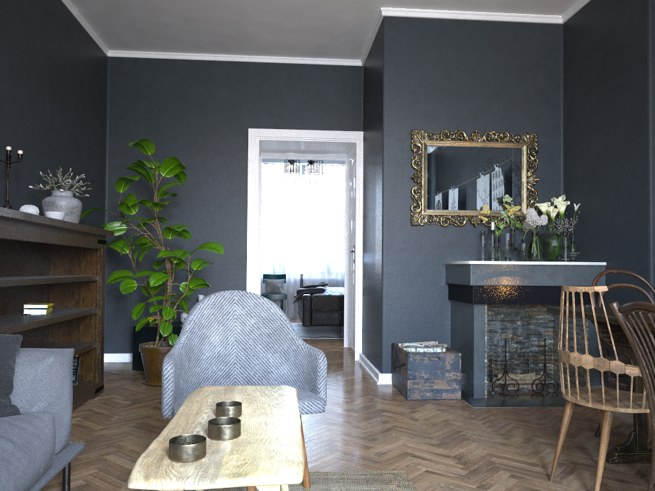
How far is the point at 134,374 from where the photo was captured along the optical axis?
15.7 ft

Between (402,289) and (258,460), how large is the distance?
3.53 meters

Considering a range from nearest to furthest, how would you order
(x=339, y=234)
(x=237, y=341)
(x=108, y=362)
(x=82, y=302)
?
(x=237, y=341) < (x=82, y=302) < (x=108, y=362) < (x=339, y=234)

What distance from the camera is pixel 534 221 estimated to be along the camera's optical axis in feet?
13.9

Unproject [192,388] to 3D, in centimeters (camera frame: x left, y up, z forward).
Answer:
(55, -55, 231)

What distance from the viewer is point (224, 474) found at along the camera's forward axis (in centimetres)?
102

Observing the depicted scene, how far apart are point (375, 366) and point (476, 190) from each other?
1689mm

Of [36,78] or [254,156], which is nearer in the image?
[36,78]

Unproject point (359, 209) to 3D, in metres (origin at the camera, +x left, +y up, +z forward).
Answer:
(-0.31, 0.45, 5.63)

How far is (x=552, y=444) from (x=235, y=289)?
11.1ft

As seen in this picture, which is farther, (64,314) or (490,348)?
(490,348)

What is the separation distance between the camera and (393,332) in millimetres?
4517

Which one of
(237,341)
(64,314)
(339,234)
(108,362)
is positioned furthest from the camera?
(339,234)

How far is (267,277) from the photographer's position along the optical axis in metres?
10.00

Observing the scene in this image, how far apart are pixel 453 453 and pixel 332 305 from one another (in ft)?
15.4

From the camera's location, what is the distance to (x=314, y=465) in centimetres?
263

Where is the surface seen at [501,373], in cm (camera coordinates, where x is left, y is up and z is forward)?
(-139, -95, 454)

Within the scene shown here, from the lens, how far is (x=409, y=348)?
4.12 meters

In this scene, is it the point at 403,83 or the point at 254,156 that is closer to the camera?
the point at 403,83

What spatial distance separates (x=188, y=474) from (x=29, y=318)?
2.65 meters

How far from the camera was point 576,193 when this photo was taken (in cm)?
446

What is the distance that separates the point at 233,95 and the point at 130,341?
2.60 metres

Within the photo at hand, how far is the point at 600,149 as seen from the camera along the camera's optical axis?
4.12 metres
